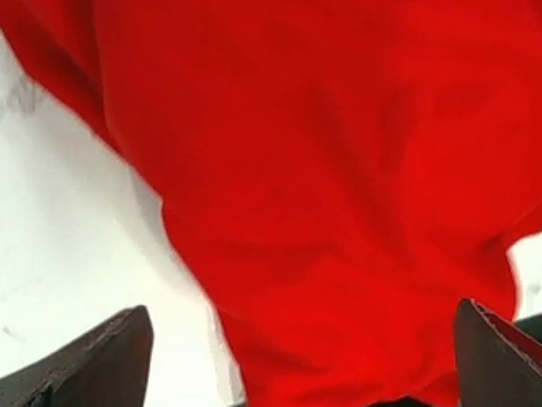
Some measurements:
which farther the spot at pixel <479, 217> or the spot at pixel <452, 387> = the spot at pixel <452, 387>
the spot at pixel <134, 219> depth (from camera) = 11 inches
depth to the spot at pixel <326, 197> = 9 inches
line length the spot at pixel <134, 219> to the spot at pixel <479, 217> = 6 inches
